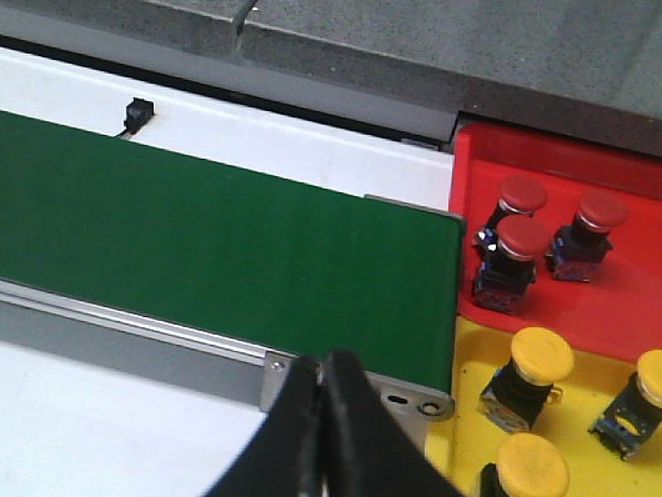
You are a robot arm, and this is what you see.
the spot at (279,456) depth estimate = 7.9 centimeters
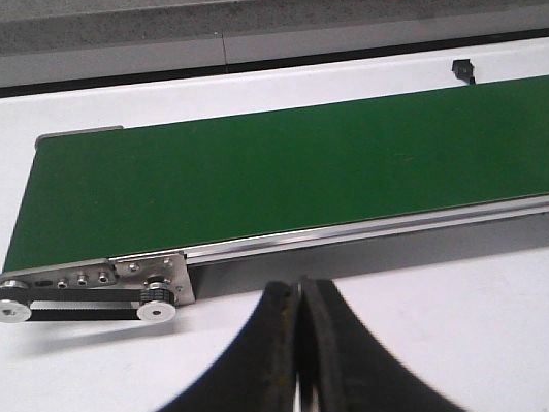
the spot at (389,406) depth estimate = 6.9 centimeters
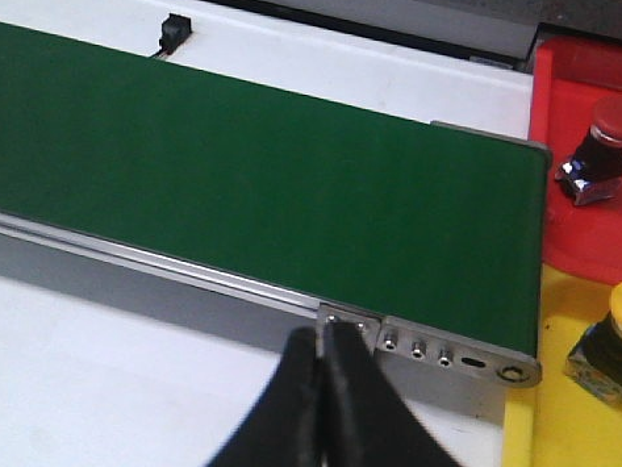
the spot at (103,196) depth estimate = 36.6 centimeters
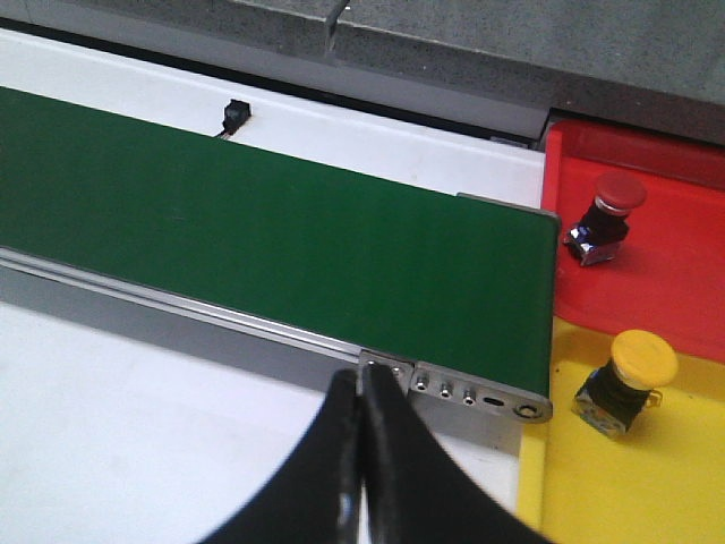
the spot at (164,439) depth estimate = 35.6 centimeters
